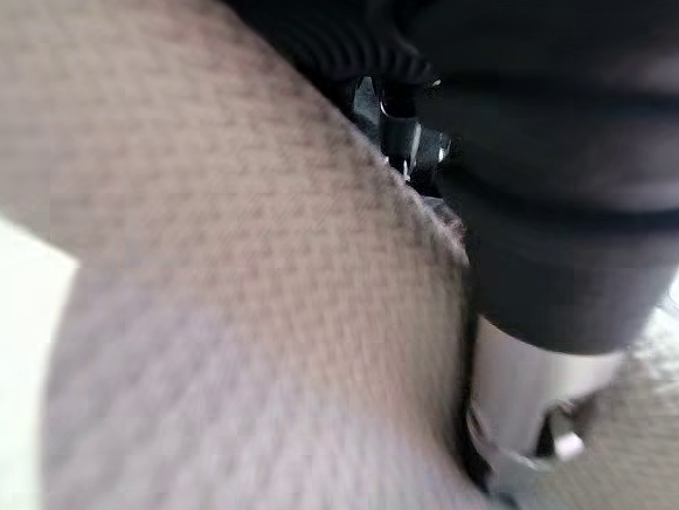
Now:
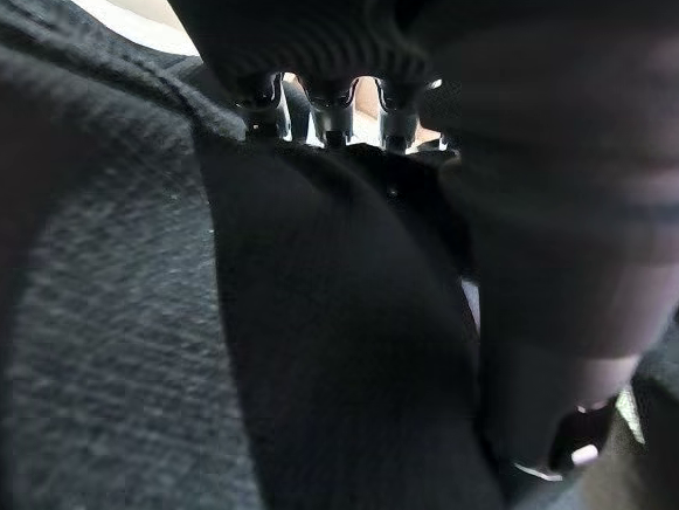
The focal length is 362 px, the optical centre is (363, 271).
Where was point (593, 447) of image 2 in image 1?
on the gripper
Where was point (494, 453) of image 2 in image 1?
on the gripper
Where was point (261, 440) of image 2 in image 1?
moved
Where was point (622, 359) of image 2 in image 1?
on the gripper
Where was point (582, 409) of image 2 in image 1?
on the gripper
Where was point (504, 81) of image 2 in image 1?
on the gripper
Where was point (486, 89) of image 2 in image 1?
on the gripper
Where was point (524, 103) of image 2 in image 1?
on the gripper
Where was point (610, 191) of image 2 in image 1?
on the gripper
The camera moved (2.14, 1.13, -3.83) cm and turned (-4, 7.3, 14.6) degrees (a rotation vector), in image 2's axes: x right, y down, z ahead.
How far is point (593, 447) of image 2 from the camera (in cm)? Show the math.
Match in image 1: it moves with the camera, so can't triangulate
Depth by eye ≈ 7.3 cm
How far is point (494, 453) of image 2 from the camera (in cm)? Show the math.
Match in image 1: it moves with the camera, so can't triangulate
Depth by eye ≈ 7.9 cm
